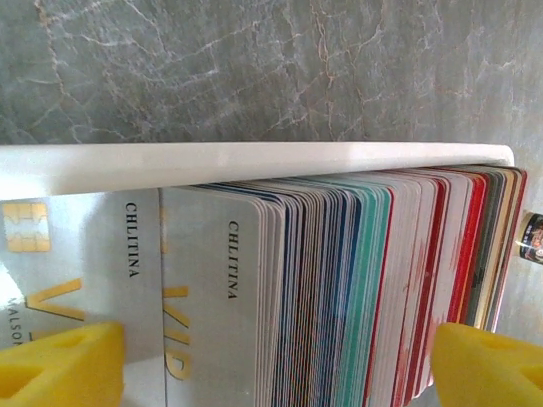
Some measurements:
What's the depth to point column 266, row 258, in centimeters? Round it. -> approx. 8 cm
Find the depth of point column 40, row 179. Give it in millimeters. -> approx. 75 mm
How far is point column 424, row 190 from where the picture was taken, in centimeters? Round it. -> approx. 12 cm
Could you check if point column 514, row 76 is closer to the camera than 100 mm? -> no
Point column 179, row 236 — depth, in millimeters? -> approx. 87 mm
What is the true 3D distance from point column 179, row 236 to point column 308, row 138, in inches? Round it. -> approx. 3 in
